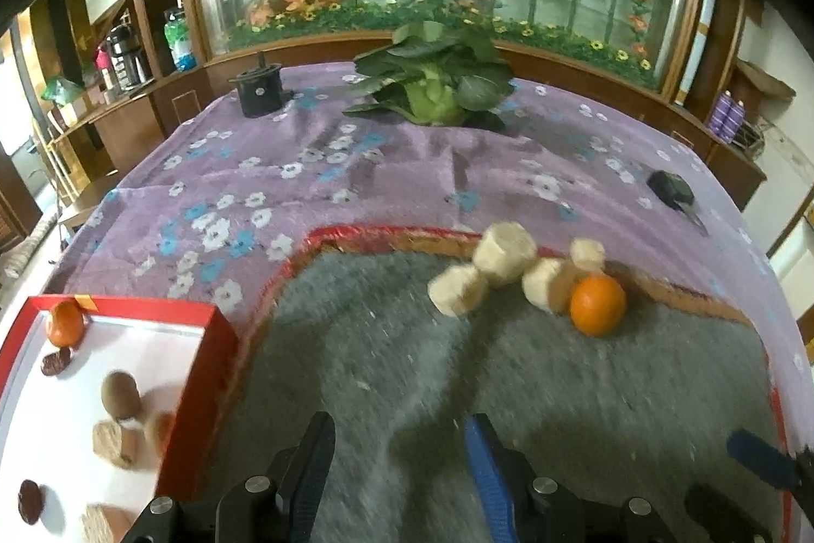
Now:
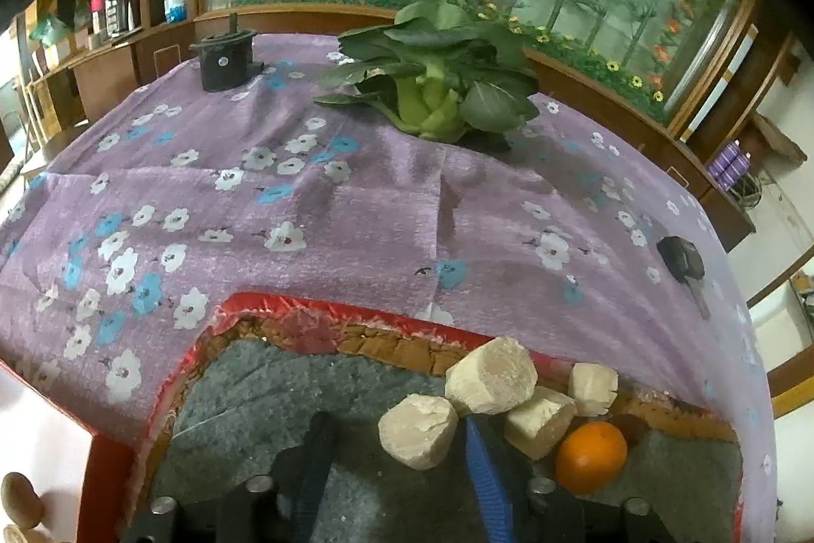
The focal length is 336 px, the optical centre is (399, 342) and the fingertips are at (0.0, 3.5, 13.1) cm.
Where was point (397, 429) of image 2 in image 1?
[440, 286]
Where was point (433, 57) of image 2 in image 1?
[427, 64]
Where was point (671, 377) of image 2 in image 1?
[672, 272]
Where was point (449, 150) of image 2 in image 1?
[454, 130]
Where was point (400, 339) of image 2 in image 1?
[437, 240]
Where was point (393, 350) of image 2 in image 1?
[433, 245]
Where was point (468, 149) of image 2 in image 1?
[469, 128]
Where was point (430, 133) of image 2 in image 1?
[438, 121]
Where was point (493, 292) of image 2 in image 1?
[501, 212]
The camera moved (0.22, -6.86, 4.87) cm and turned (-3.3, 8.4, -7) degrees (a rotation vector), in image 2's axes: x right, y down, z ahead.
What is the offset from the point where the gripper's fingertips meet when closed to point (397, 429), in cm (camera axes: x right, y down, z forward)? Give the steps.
In image 1: (440, 286)
Lens distortion: small
Corrected for the turn = (440, 286) rotated by (3.3, -8.4, 7) degrees = (399, 269)
Disparity in y = 269 - 429 = -160 px
Pixels from centre = 269 - 342 = -73 px
Depth = (focal length * move down - pixels from centre * move ahead) / disparity = (336 * (-6.86) - (-73) * 4.87) / (-160) = (-2304.96 - (-355.51)) / (-160) = -1949.45 / (-160) = 12.2 cm
Right of the camera = (x - centre x) * depth / focal length = (397 - 399) * 12.2 / 336 = -0.1 cm
Down from the camera = (y - centre y) * depth / focal length = (429 - 342) * 12.2 / 336 = 3.2 cm
From the fingertips = (right, down, depth) - fingertips = (-0.1, 3.2, 12.2) - (0.0, 3.5, 13.1) = (-0.1, -0.3, -0.9) cm
Between the fingers? yes
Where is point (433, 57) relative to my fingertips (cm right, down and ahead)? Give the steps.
In image 1: (427, 64)
Lens distortion: too large to triangulate
Depth by eye ≈ 17.0 cm
Right of the camera ≈ 2.4 cm
Down from the camera ≈ -19.8 cm
From the fingertips = (right, down, depth) - fingertips = (2.4, -19.8, 17.0) - (0.0, 3.5, 13.1) = (2.4, -23.3, 3.9) cm
Between the fingers? no
